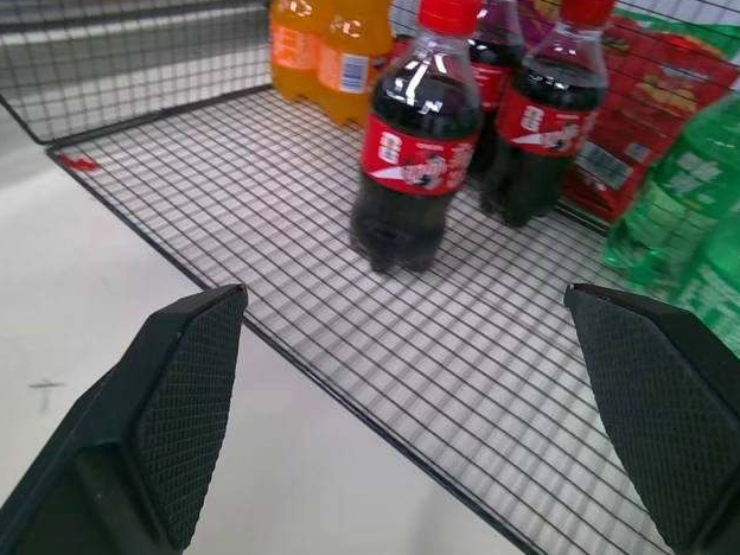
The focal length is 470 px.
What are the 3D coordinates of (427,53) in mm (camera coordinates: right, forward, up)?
(28, 230, 110)

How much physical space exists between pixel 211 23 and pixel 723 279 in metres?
0.549

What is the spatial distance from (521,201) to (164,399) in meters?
0.327

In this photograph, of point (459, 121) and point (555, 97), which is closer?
point (459, 121)

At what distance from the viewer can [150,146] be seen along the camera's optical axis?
0.363 meters

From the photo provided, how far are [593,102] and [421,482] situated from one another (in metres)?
0.251

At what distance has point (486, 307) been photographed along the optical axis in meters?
0.300

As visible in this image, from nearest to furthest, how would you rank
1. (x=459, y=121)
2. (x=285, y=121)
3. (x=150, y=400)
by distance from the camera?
1. (x=150, y=400)
2. (x=459, y=121)
3. (x=285, y=121)

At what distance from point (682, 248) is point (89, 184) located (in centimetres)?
40.0

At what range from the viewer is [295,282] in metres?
0.288

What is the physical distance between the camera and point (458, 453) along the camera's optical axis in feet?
0.733

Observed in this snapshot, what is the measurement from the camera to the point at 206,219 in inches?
12.35

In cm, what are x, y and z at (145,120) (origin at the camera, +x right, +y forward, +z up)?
(-18.9, 38.8, 13.3)

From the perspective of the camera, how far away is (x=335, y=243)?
1.052 ft

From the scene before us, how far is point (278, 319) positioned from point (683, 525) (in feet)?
0.719

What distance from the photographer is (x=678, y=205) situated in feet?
0.951

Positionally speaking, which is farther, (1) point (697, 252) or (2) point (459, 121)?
(2) point (459, 121)

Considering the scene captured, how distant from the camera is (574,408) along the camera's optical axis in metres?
0.253

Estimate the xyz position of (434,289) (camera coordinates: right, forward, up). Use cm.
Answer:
(4.2, 30.5, -0.8)

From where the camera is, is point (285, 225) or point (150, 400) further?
point (285, 225)

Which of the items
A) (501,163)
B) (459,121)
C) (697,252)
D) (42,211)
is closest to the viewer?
(697,252)

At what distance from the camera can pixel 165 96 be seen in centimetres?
42.1

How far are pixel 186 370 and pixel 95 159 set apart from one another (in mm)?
334
